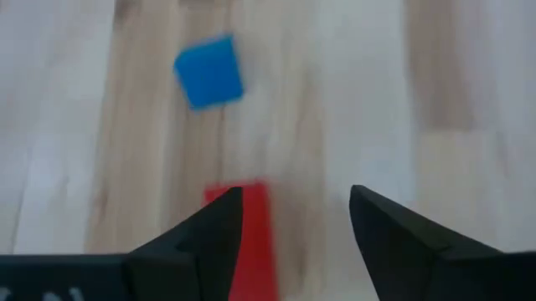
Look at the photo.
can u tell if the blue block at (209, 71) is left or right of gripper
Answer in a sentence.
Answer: Relative to the gripper, the blue block at (209, 71) is on the left.
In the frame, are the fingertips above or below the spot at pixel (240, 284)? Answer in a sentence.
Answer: In the frame, the fingertips are above the spot at pixel (240, 284).
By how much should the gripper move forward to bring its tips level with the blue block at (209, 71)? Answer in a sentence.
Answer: Counting only the direction the gripper points, the blue block at (209, 71) is ahead of the jaw tips by 0.053m.
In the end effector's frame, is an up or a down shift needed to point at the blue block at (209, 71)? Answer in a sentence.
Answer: For pointing at the blue block at (209, 71), the required vertical shift in gripper coordinates is up.
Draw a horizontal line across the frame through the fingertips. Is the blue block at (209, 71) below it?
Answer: No.
